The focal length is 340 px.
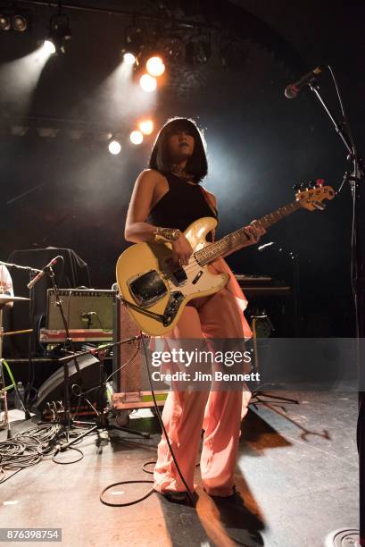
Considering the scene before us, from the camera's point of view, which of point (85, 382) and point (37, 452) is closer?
point (37, 452)

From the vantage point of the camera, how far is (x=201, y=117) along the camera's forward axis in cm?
713

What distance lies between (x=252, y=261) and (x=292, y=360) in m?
2.03

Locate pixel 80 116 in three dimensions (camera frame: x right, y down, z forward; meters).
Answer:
(-1.95, -3.00, 6.54)

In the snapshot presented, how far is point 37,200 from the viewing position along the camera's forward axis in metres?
7.10

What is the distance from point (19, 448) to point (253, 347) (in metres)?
3.18

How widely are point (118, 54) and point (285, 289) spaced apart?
4.86 m

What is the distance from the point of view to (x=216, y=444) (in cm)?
188

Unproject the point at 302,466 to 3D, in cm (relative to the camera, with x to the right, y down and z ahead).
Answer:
(80, 128, 227)

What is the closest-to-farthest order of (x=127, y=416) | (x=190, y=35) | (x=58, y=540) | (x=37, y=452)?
(x=58, y=540) → (x=37, y=452) → (x=127, y=416) → (x=190, y=35)

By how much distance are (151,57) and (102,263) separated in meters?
3.92

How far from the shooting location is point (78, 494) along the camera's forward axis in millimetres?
1938

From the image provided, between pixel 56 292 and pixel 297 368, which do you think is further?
pixel 297 368

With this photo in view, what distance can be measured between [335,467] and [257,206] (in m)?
5.07

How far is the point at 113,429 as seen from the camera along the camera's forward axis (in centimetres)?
315

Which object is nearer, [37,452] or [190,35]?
[37,452]

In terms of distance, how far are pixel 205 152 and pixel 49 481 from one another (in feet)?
7.73

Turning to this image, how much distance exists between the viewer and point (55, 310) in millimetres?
4184

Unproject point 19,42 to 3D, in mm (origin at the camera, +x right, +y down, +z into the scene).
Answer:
(-2611, -3689, 5465)

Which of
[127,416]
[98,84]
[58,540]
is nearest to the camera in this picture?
[58,540]

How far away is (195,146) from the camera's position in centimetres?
229

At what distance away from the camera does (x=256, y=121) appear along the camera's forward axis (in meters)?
6.52

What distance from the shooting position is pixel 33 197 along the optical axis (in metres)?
7.09
